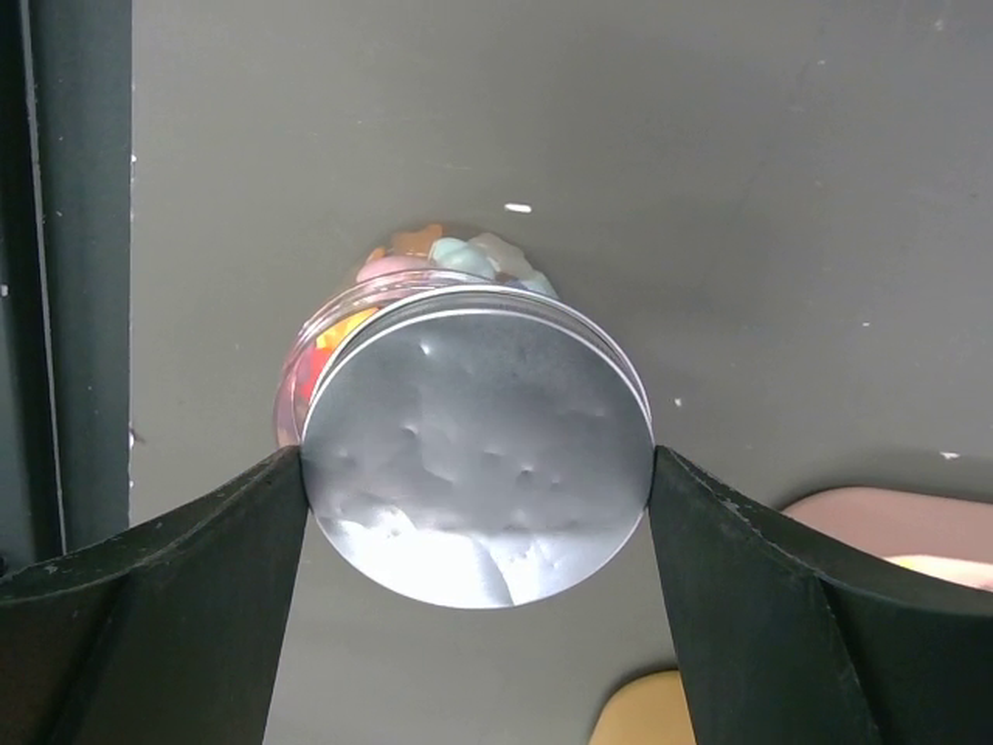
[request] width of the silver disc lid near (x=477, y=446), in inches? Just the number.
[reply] 3.1
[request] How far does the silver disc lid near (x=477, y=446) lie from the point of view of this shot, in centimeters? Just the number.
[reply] 13.7
